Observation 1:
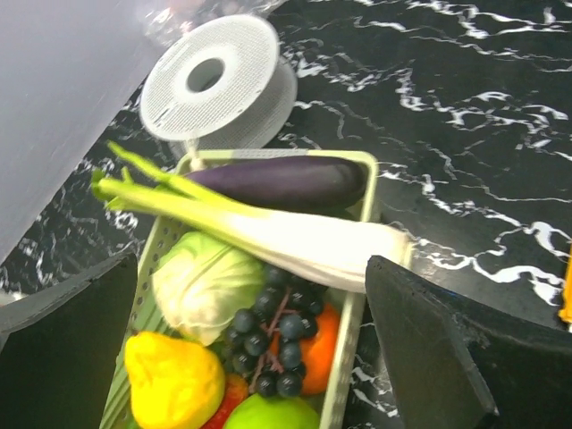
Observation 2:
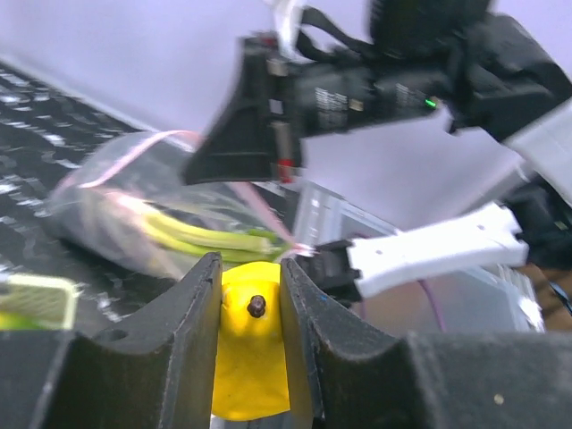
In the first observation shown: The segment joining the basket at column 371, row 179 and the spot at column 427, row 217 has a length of 92 mm.
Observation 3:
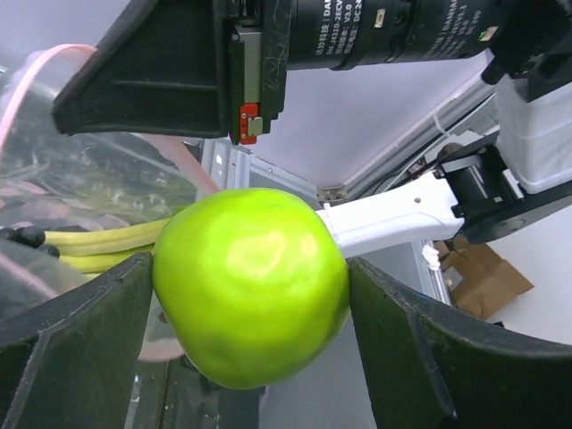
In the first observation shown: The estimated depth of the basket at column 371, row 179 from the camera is 317 mm.
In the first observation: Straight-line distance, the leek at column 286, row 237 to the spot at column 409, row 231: 162 mm.
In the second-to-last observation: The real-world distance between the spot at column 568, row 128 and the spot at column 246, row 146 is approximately 249 mm.
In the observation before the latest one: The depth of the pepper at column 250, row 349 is 124 mm.
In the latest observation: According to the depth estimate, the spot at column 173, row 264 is 131 mm from the camera.
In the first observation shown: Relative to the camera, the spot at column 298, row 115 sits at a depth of 484 mm.
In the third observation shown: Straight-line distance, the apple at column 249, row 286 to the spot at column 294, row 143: 589 mm.
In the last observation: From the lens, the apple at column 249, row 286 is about 123 mm away.
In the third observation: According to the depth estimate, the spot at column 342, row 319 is 142 mm from the camera.
